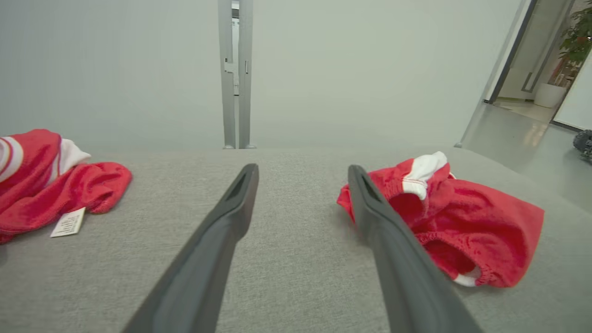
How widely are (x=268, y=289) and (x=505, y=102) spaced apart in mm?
5339

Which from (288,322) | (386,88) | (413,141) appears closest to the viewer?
(288,322)

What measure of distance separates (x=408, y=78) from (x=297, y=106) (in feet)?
1.385

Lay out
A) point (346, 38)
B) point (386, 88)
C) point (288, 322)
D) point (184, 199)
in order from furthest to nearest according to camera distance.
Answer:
1. point (386, 88)
2. point (346, 38)
3. point (184, 199)
4. point (288, 322)

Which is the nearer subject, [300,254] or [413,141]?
[300,254]

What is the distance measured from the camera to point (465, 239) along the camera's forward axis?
23.2 centimetres

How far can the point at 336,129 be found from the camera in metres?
0.825

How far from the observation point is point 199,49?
589 mm

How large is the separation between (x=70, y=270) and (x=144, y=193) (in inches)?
4.60

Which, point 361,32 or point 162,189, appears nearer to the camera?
point 162,189

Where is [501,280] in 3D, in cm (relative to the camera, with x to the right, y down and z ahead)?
(20.2, 12.1, 21.1)

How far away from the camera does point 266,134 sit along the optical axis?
76.6 centimetres

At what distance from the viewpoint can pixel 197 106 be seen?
653 mm

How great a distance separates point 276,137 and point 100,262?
2.011ft

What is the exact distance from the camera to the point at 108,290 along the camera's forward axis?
183 mm

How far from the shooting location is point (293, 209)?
292 millimetres

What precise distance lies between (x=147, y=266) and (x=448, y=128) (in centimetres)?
114.7

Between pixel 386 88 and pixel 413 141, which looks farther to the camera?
pixel 413 141

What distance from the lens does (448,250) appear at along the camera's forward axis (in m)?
0.232

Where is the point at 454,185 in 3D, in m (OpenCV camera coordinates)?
(0.189, 0.032, 0.265)

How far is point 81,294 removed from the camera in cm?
17.6

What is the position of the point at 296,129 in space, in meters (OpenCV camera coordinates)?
(0.002, -0.101, 0.783)

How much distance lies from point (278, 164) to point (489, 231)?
300 millimetres
